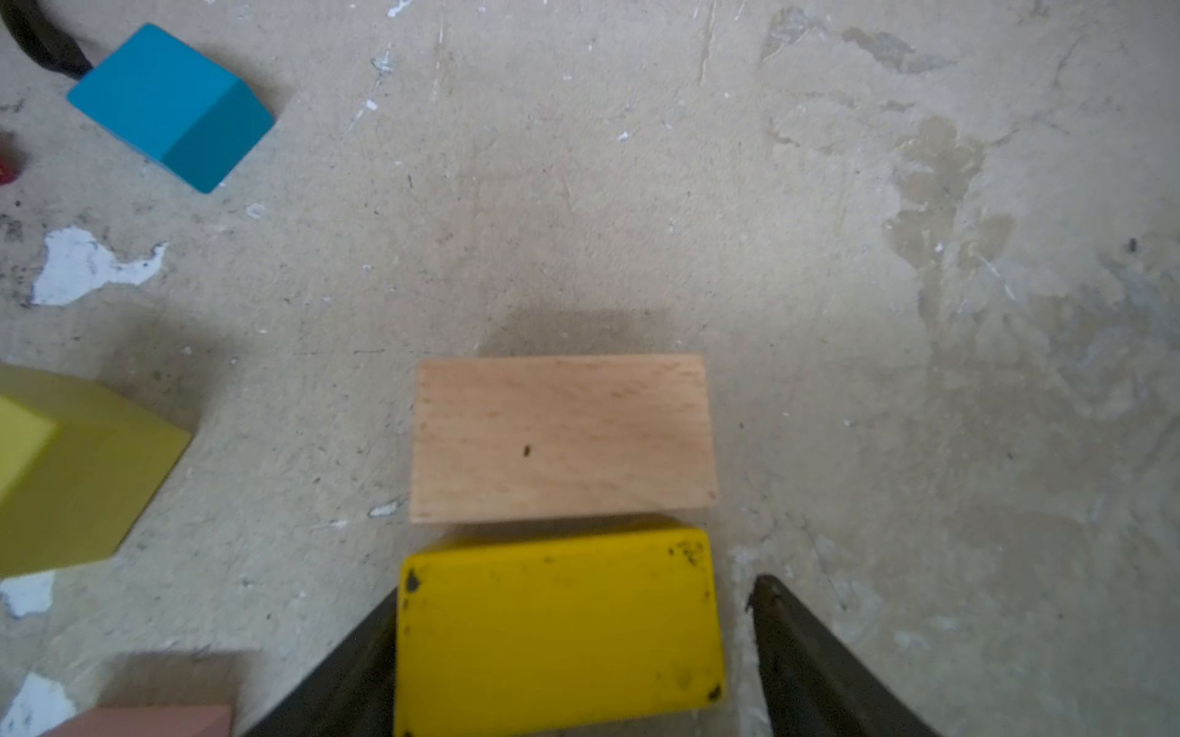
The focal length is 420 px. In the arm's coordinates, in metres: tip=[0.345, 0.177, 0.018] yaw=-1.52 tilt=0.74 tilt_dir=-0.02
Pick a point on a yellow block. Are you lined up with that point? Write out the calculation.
Yellow block: pixel (571, 631)
Spot straight below the gripper: (583, 603)
Gap right in the picture ≈ -0.004 m
Gap up in the picture ≈ 0.002 m
Picture right, in the arm's axes = (cos(yaw), sin(yaw)) = (cos(-1.52), sin(-1.52)) = (0.051, -0.999)
Picture up, in the arm's axes = (-sin(yaw), cos(yaw)) = (0.999, 0.051)
Move = gap right · picture right + gap up · picture up = -0.004 · (0.051, -0.999) + 0.002 · (0.999, 0.051) = (0.002, 0.004) m
Target = tip + move = (0.345, 0.177) + (0.002, 0.004) = (0.347, 0.181) m
Length of the move = √(0.002² + 0.004²) = 0.004 m
Lined up (within 0.02 m)? 0.004 < 0.02, so yes
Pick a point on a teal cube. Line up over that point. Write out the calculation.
Teal cube: pixel (182, 111)
Spot straight below the gripper: (583, 603)
Gap right in the picture ≈ -0.104 m
Gap up in the picture ≈ 0.110 m
Picture right, in the arm's axes = (cos(yaw), sin(yaw)) = (cos(-1.52), sin(-1.52)) = (0.051, -0.999)
Picture up, in the arm's axes = (-sin(yaw), cos(yaw)) = (0.999, 0.051)
Move = gap right · picture right + gap up · picture up = -0.104 · (0.051, -0.999) + 0.110 · (0.999, 0.051) = (0.105, 0.110) m
Target = tip + move = (0.345, 0.177) + (0.105, 0.110) = (0.450, 0.287) m
Length of the move = √(0.105² + 0.110²) = 0.152 m
Lined up before the move (within 0.02 m)? 0.152 ≥ 0.02, so no
